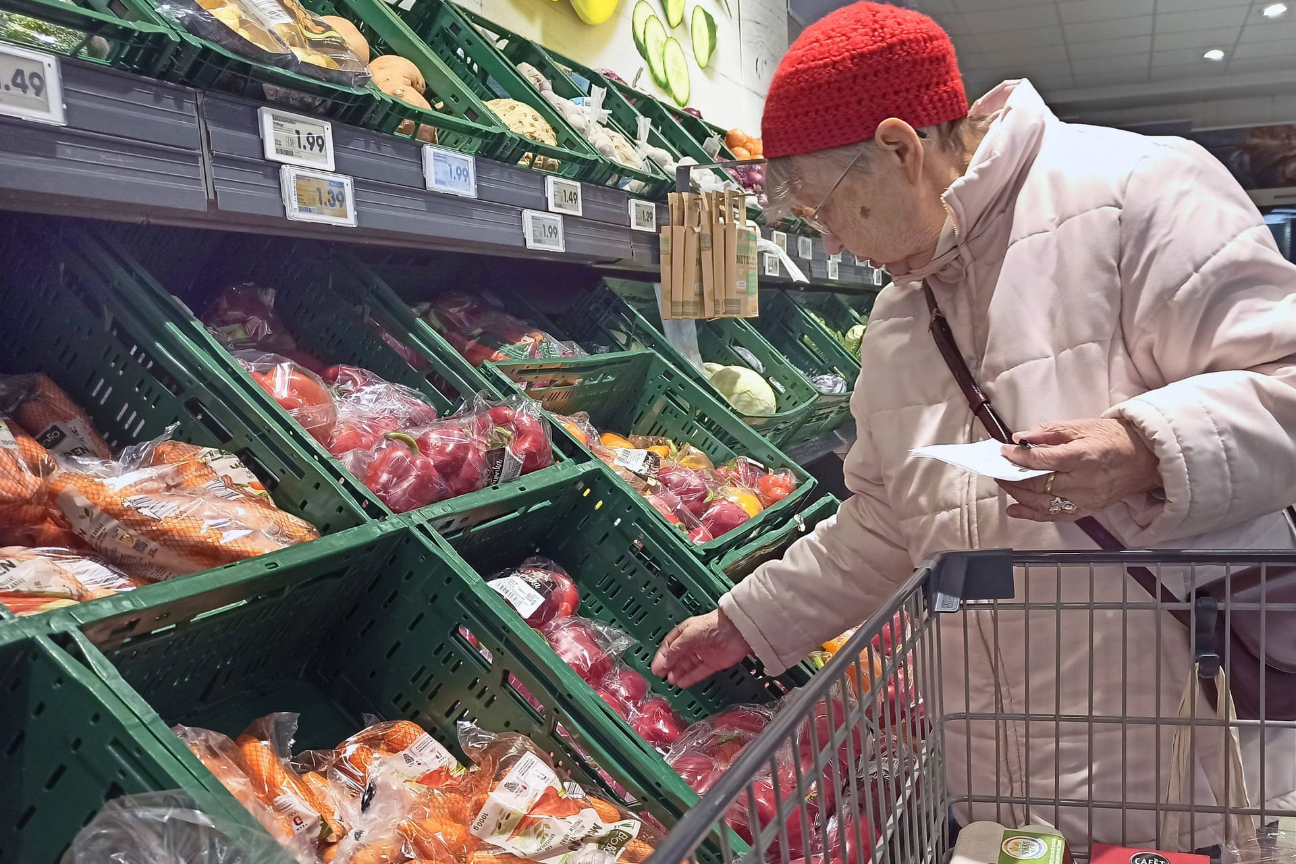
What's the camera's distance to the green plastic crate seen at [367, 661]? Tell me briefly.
Maybe 140cm.
